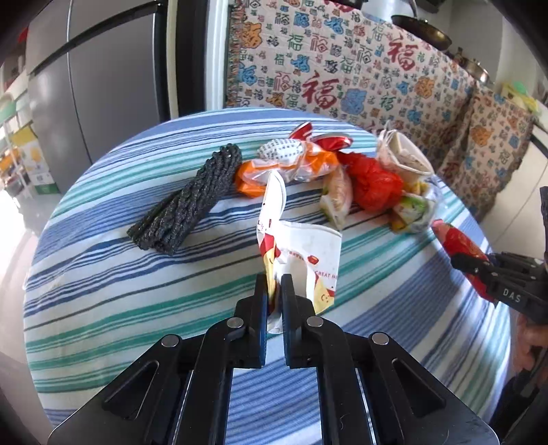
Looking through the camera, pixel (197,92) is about 47.4 cm away.
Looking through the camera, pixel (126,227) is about 15.6 cm away.
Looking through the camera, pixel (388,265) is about 16.4 cm away.
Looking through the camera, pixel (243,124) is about 32.1 cm away.
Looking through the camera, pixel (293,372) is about 10.4 cm away.
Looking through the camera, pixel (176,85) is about 44.8 cm away.
